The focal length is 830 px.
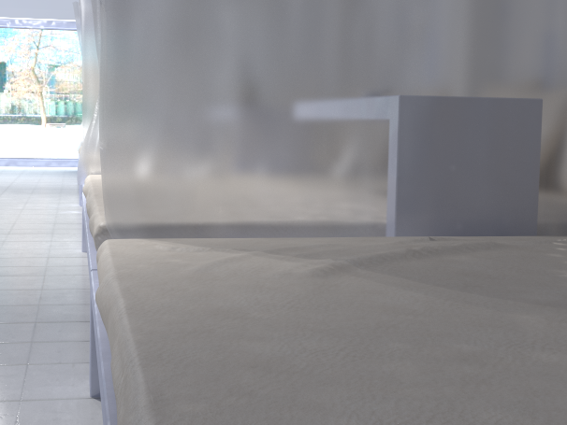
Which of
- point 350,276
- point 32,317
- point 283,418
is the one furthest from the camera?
point 32,317

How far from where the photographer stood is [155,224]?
1992 mm

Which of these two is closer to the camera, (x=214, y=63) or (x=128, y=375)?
(x=128, y=375)

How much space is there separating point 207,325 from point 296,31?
1.14 m

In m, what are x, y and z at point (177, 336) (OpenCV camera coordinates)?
(-0.13, 0.16, 1.04)

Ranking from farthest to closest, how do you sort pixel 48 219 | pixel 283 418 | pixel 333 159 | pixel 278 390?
pixel 48 219, pixel 333 159, pixel 278 390, pixel 283 418

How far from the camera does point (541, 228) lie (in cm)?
230

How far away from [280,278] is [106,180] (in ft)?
2.41

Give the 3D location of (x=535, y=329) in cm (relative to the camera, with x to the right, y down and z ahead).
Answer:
(34, 16, 115)

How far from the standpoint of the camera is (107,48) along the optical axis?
1972mm

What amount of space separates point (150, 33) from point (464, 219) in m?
0.96

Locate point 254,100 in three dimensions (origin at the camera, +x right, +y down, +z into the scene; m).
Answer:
(-0.07, -0.28, 2.04)

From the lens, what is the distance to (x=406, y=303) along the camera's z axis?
1.29 m

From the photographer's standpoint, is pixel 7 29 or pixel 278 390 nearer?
pixel 278 390

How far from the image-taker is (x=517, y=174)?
7.49ft

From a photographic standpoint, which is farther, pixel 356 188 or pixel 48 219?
pixel 48 219

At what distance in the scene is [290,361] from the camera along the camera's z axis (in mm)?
956

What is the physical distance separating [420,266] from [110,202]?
79 cm

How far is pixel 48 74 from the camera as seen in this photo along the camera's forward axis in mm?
12578

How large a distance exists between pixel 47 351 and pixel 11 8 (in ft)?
30.7

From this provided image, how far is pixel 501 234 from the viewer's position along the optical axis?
227cm

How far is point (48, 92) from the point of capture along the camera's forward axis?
12.6 metres

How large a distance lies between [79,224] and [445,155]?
3442mm
